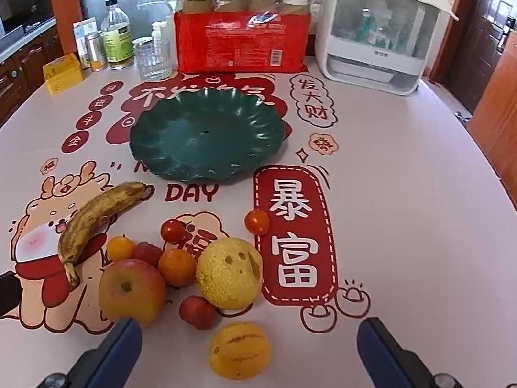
What's the depth to the red-yellow apple?
Answer:
~24.4 cm
The pale yellow melon less wide than 10 cm?
Answer:
Yes
How far away from the viewer does the pale yellow melon sit?
Answer:
~24.2 cm
For this image, determine the depth of the dark green scalloped plate.
Answer:
~43.1 cm
Which is closest to the camera between the small striped yellow fruit and the spotted banana?
Answer:
The small striped yellow fruit
